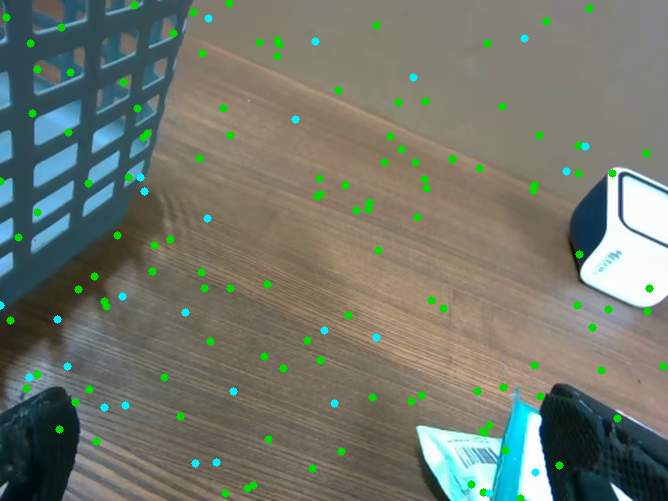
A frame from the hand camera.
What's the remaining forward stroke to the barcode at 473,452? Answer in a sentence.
I'd say 4.0 inches.
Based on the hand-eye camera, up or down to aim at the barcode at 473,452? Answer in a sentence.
Head down to aim at the barcode at 473,452.
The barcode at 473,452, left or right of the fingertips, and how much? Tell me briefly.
Close to 3.5 inches right.
